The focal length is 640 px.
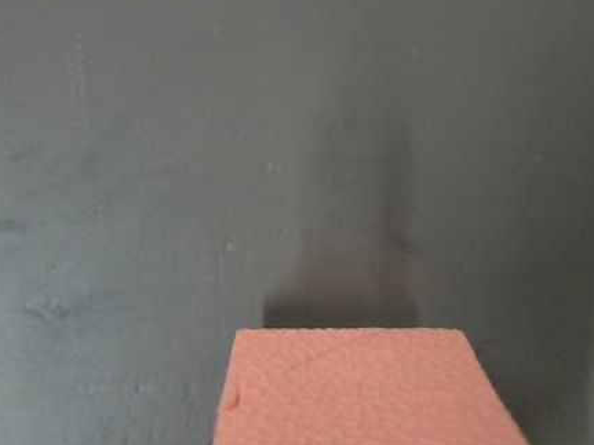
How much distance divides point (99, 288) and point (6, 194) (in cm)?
3.5

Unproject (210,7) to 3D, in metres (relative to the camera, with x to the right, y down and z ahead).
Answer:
(-0.022, -0.054, 0.163)

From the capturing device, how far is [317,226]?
0.17 m

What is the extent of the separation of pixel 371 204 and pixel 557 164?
0.166ft

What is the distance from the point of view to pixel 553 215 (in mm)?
173

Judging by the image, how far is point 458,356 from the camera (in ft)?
0.50

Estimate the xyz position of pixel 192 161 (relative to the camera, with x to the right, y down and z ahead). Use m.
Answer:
(-0.028, -0.016, 0.170)

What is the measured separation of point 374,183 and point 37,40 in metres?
0.09

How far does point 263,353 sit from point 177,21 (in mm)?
86

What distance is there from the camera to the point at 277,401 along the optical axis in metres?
0.13

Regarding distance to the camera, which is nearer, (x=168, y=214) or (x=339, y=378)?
(x=339, y=378)

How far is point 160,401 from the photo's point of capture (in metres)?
0.18

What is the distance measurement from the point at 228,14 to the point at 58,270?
0.272 feet

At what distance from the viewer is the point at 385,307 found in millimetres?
178

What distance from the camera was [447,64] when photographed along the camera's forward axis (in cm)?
16.5

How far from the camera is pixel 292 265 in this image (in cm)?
17.6

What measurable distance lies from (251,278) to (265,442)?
66 millimetres

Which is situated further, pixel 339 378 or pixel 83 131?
pixel 83 131

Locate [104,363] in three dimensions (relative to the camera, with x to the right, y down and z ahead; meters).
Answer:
(-0.055, 0.040, 0.182)

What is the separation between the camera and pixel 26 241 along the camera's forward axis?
0.574ft

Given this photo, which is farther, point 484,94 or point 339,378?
point 484,94
